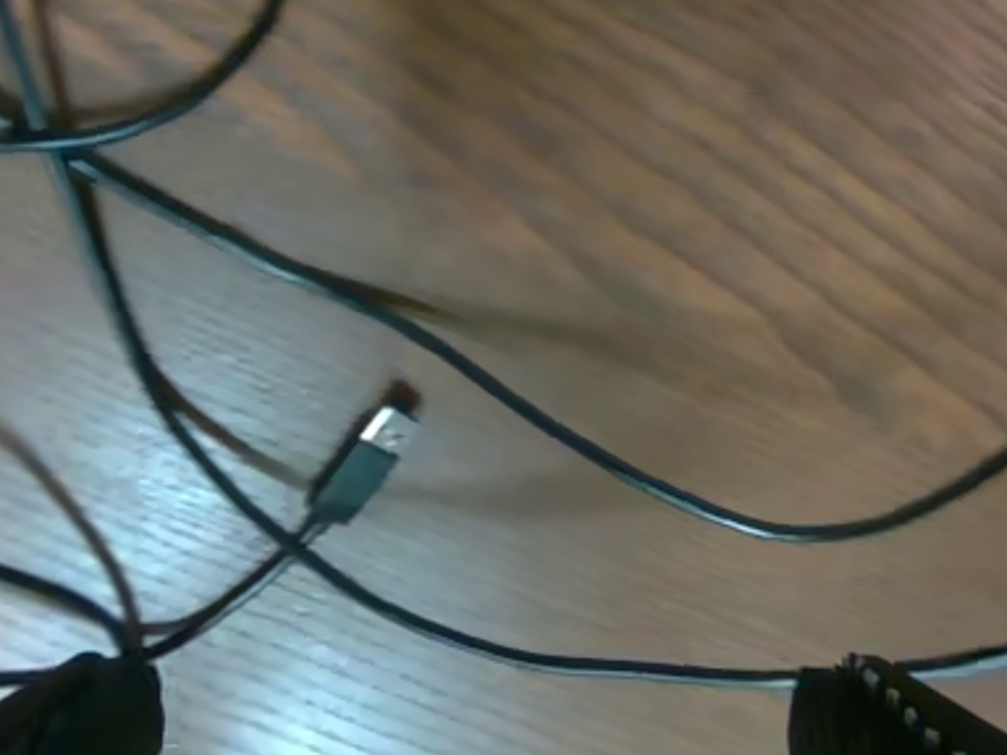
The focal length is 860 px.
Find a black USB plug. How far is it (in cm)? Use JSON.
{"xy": [355, 473], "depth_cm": 24.6}
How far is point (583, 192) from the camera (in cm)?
24.1
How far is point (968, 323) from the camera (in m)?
0.265
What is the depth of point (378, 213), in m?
0.237
